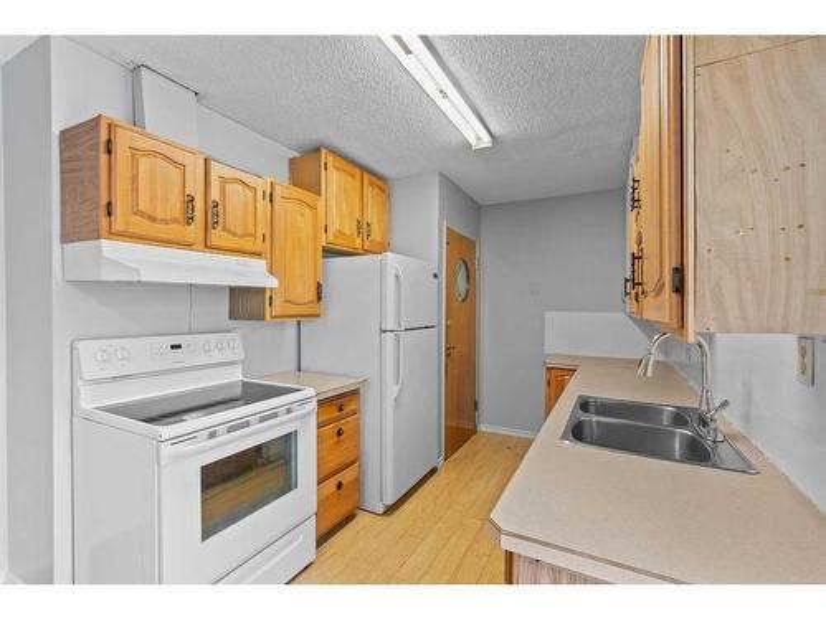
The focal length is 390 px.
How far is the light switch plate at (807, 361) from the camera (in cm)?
96.9
